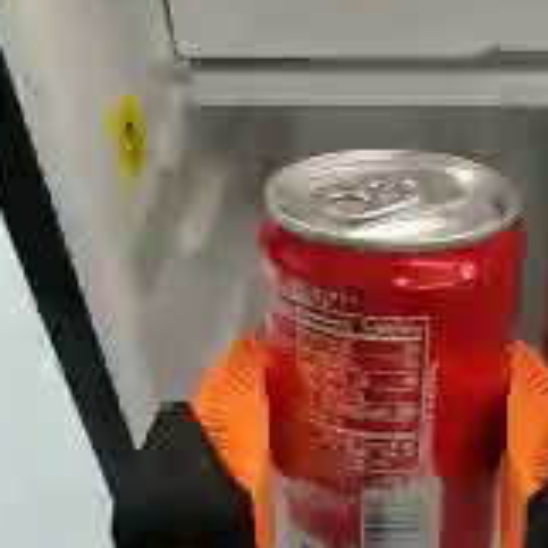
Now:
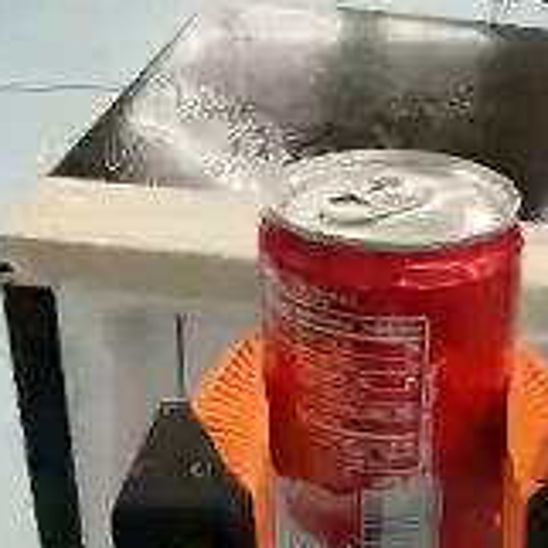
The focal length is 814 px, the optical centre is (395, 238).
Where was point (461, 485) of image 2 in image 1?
moved
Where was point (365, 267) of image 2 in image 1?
moved
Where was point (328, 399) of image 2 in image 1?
moved
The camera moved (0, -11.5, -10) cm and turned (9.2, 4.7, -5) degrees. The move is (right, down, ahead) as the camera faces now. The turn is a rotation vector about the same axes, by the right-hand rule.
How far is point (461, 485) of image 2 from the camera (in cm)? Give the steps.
Same point in image 1: it moved, so can't triangulate
Estimated depth ~ 17.1 cm
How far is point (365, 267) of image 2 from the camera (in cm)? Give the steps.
Same point in image 1: it moved, so can't triangulate
Estimated depth ~ 15.2 cm
